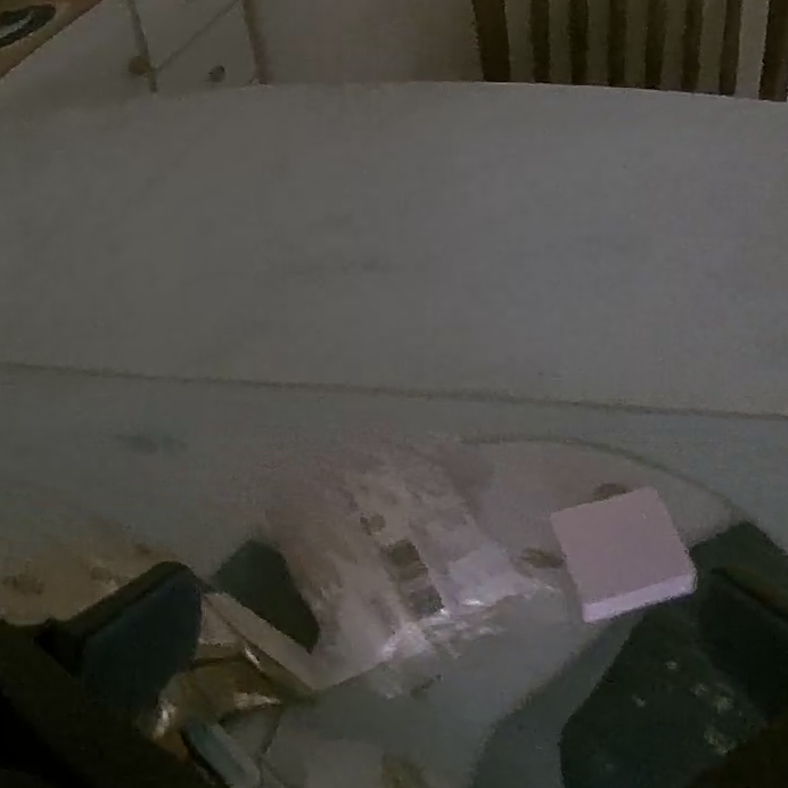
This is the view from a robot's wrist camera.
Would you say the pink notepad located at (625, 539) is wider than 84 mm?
No
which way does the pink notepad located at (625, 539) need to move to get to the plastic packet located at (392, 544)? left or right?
Left
